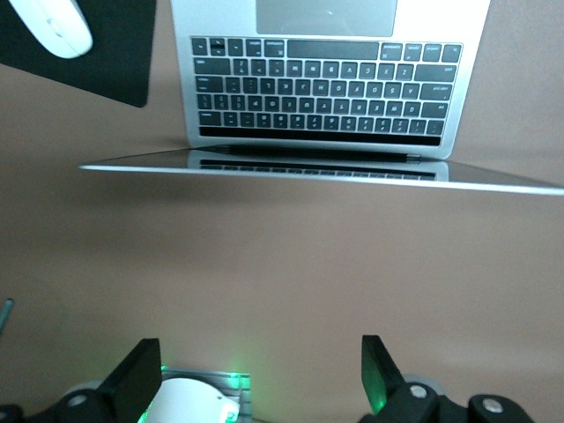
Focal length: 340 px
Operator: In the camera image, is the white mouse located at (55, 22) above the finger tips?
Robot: Yes.
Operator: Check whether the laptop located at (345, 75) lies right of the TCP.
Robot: Yes.
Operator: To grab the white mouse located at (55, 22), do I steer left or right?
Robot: Left.
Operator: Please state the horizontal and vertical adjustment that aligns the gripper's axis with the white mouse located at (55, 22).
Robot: Left: 0.218 metres, up: 0.239 metres.
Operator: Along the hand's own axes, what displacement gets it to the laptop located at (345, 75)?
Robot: Right: 0.073 metres, up: 0.190 metres, forward: 0.205 metres.
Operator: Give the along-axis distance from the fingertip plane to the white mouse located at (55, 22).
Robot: Approx. 0.195 metres.
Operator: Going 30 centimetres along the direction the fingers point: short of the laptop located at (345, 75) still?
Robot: No.
